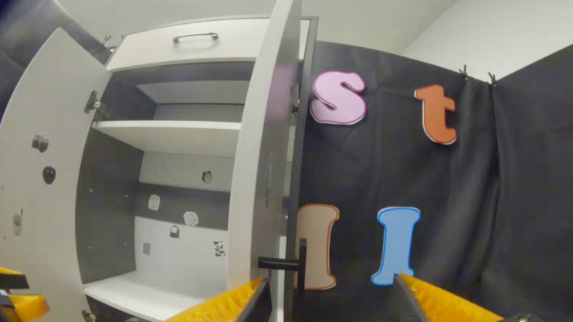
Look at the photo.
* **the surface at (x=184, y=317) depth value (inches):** 3.5
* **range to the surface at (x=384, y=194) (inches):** 27.7
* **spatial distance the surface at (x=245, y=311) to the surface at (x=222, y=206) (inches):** 24.9
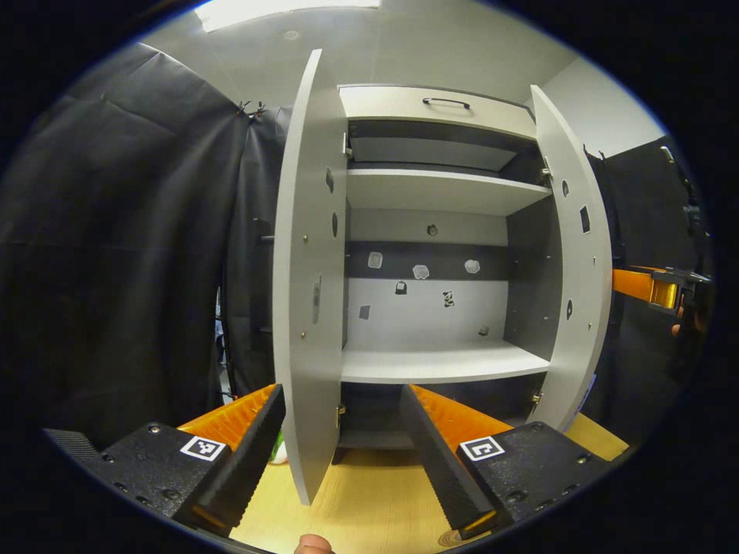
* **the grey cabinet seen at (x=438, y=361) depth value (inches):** 20.3
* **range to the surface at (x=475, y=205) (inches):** 23.4
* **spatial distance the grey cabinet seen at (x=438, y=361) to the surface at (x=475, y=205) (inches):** 17.9
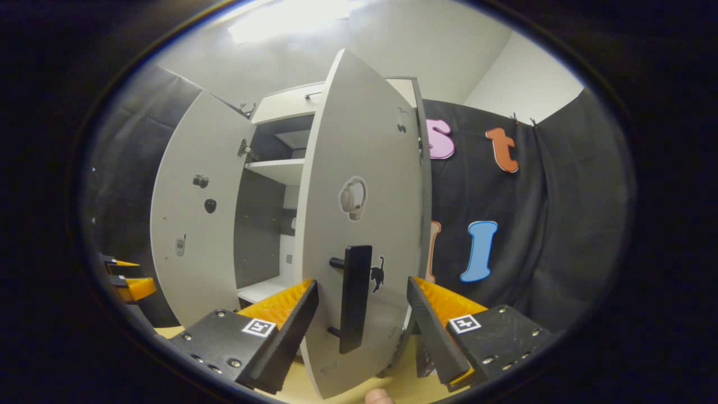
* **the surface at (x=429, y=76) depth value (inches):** 43.4
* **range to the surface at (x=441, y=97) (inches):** 53.8
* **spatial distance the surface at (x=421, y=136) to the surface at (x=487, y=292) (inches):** 30.9
